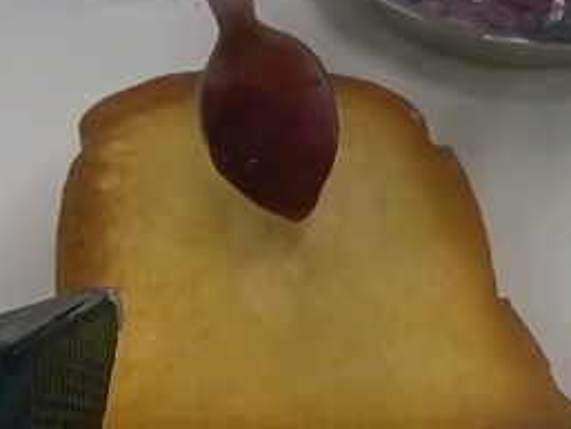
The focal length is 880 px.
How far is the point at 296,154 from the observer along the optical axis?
175mm

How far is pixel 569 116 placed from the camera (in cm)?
28.8

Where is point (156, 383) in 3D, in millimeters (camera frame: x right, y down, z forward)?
(-26, 35, 178)

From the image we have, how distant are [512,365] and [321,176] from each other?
58 millimetres

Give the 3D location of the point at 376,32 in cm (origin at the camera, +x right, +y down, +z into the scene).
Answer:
(3.3, -6.5, 31.4)

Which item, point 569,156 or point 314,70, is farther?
point 569,156

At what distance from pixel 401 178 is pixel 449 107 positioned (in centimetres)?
7.0

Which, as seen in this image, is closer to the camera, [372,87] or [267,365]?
[267,365]

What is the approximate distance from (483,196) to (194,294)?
0.10 m

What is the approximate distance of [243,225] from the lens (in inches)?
8.32

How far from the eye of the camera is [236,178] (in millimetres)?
183

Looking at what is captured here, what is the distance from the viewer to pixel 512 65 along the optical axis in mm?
298

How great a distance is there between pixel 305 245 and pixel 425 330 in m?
0.04

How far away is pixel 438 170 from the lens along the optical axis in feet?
0.76

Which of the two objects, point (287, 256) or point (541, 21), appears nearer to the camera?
point (287, 256)

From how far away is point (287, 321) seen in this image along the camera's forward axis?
19.1 centimetres

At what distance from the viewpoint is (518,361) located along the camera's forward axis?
186mm
